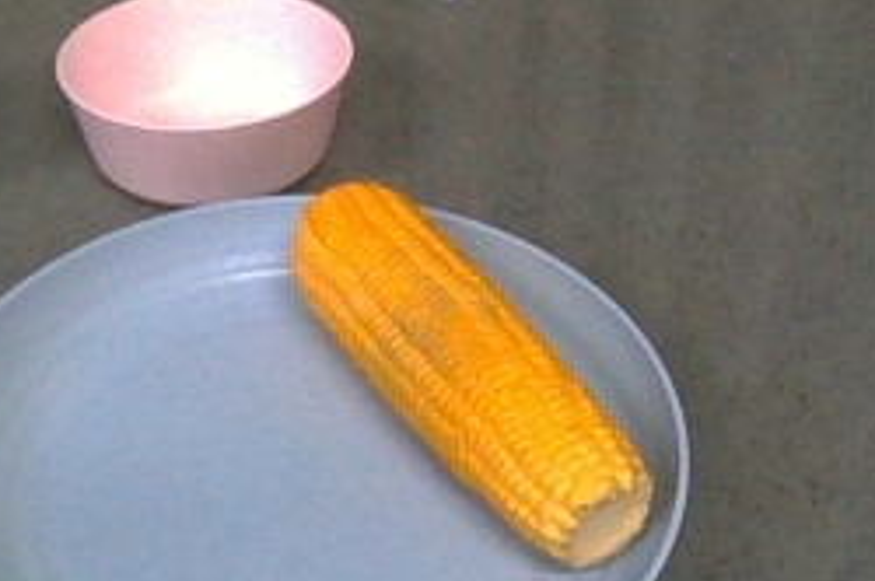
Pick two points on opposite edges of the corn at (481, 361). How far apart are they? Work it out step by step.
Real span ≈ 4.7 cm
Endpoints: (410, 425), (528, 321)
Apparent span = √((528 - 410)² + (425 - 321)²) = 157 px
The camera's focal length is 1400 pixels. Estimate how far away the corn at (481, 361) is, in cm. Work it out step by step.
Distance = focal length × real span / apparent span = 1400 × 4.7 / 157 = 41.9 cm
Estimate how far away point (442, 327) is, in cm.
41.8
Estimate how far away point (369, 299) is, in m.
0.44
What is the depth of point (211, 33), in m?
0.62
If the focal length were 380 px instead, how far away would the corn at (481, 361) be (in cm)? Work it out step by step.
Distance = focal length × real span / apparent span = 380 × 4.7 / 157 = 11.4 cm
